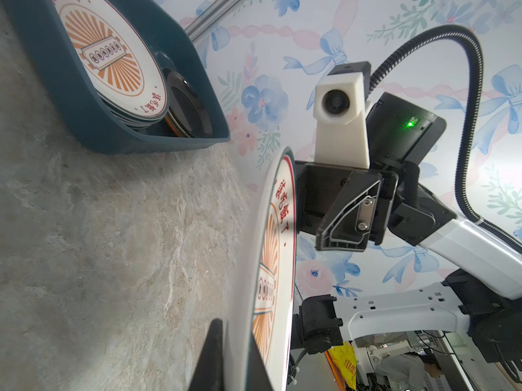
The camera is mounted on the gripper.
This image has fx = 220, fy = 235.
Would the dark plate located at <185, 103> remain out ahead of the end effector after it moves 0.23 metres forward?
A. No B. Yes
B
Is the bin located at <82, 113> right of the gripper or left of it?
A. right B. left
B
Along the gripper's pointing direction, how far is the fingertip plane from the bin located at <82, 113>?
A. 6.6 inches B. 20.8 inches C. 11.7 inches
A
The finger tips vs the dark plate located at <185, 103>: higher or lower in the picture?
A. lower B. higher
A
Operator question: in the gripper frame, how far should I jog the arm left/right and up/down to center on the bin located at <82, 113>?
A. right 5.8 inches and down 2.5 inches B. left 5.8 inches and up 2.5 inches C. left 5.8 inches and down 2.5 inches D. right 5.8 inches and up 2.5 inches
B
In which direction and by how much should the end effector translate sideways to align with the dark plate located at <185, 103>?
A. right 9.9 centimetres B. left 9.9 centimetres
B
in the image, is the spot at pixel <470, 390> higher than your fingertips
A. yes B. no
B
